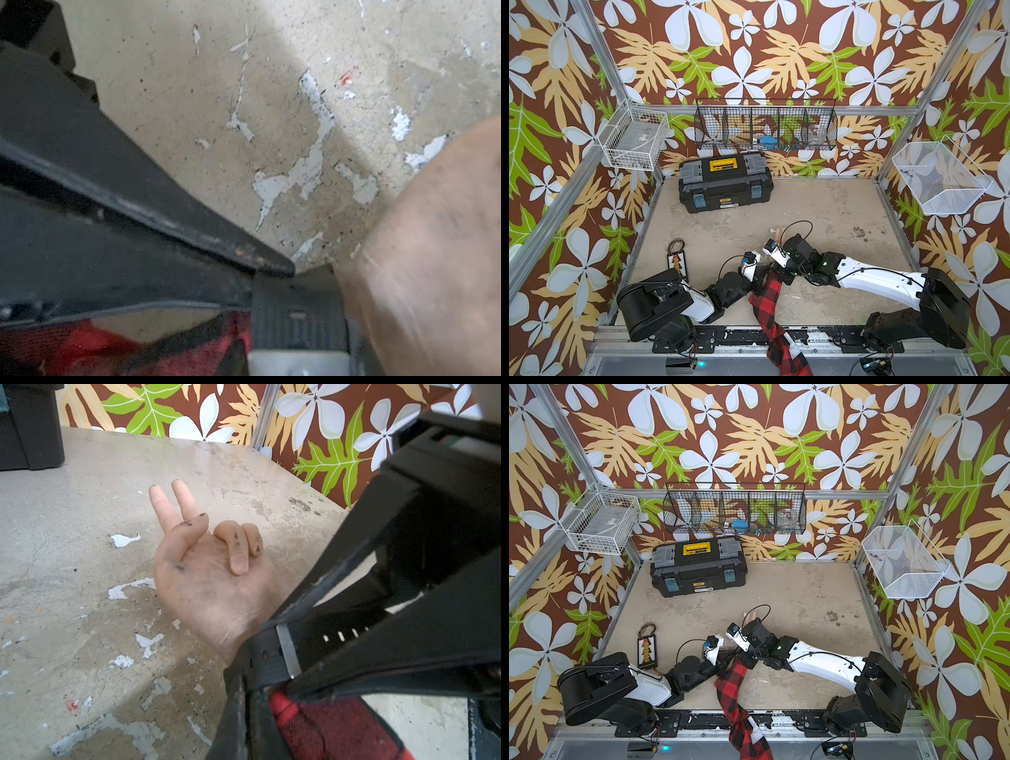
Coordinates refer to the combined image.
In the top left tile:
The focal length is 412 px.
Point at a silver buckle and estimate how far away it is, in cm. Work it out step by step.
Location: (298, 363)
Edge pixels: (248, 366), (350, 367)
Apparent span = sqrt((350 - 248)^2 + (367 - 366)^2) = 102 px
True span ≈ 2.1 cm
Distance = focal length * true span / apparent span = 412 * 2.1 / 102 = 8.5 cm
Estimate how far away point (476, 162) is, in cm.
11.3
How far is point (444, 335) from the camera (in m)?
0.10
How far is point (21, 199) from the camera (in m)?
0.08
